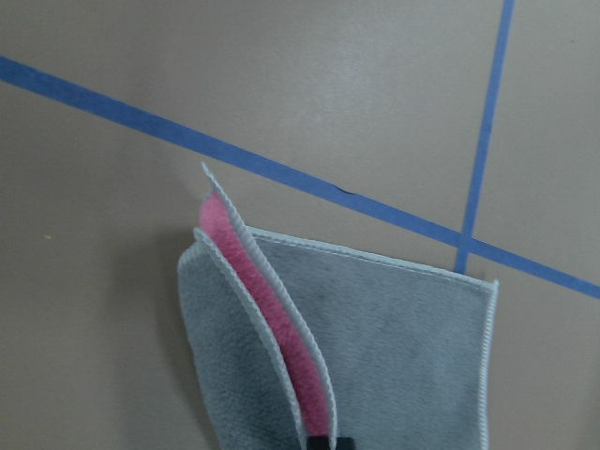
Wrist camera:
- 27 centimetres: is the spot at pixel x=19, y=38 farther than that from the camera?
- No
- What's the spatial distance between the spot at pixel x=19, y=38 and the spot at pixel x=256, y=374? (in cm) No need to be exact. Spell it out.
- Eighteen centimetres
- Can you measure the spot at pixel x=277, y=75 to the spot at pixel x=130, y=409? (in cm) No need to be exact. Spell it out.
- Eighteen centimetres
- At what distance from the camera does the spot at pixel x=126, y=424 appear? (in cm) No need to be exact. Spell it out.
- Twenty centimetres
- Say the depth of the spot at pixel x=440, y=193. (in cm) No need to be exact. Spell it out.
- Twenty-eight centimetres
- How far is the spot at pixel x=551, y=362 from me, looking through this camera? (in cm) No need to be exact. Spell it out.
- Thirty-two centimetres
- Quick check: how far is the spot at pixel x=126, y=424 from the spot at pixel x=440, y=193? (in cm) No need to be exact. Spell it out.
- Twenty-two centimetres
